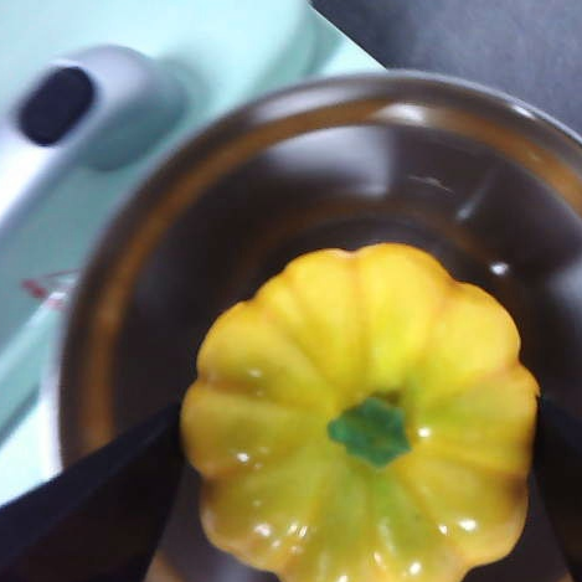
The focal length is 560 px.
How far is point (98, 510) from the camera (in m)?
0.087
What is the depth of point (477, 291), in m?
0.112
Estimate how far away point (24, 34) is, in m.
0.177
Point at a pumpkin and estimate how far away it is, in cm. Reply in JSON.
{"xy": [364, 408], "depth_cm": 9.7}
